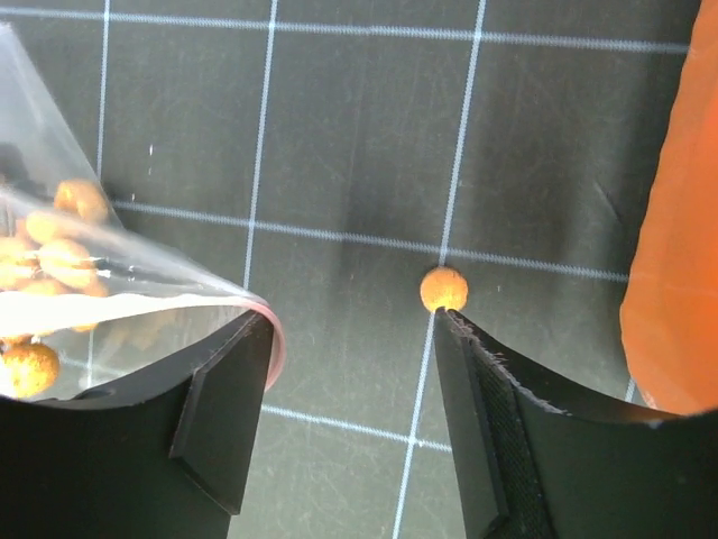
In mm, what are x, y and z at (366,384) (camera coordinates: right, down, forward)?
(3, 65, 248)

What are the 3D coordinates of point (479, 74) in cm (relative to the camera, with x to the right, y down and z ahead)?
(5.9, -9.7, 21.8)

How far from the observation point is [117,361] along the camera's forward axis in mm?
278

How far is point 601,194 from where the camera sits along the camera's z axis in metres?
0.213

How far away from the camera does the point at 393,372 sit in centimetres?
24.4

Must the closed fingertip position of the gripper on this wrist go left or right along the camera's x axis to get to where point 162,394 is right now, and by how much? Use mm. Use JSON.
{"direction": "left", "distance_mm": 31}

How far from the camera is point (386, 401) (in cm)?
24.7

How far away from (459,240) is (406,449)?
12.1cm

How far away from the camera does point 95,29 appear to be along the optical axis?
0.257 metres

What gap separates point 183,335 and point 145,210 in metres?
0.079

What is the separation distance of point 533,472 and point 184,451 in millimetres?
59

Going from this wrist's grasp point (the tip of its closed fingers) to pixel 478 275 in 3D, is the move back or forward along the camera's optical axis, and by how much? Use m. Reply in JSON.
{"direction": "forward", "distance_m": 0.080}

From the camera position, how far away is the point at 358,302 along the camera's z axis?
244 millimetres

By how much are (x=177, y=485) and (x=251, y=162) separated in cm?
19.9

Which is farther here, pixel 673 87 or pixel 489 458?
pixel 673 87

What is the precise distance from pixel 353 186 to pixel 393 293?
0.201ft

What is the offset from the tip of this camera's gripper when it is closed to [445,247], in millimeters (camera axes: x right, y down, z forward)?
(47, -29, 82)

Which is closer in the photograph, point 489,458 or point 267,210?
point 489,458

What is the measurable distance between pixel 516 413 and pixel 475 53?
0.196 meters

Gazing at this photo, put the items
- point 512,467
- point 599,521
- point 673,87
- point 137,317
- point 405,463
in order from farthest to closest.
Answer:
point 137,317, point 405,463, point 673,87, point 512,467, point 599,521

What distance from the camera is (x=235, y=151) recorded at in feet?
0.814

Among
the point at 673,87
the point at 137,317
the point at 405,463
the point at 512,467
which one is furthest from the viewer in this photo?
the point at 137,317

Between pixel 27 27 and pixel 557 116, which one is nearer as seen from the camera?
pixel 557 116

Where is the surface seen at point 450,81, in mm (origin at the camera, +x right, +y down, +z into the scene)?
(45, -95, 221)

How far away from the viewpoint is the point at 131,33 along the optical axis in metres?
0.253

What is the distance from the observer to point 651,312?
6.68 inches

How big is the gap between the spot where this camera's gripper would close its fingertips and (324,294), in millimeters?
99
